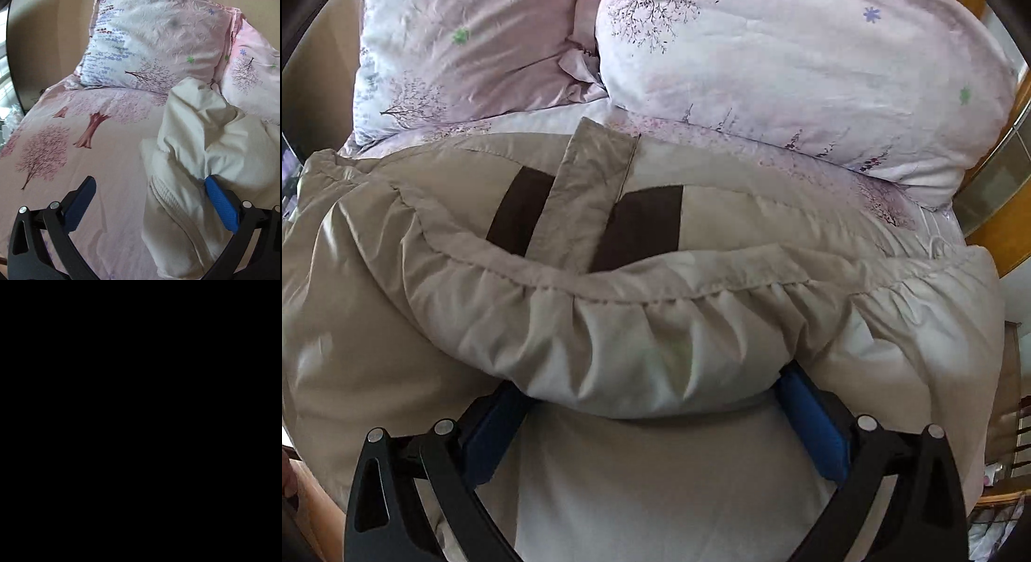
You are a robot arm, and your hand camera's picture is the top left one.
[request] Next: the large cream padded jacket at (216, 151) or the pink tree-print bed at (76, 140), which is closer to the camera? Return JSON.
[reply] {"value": "large cream padded jacket"}
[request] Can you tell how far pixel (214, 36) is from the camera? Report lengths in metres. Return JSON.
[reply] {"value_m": 0.256}
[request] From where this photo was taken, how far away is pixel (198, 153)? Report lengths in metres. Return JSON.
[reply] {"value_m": 0.112}
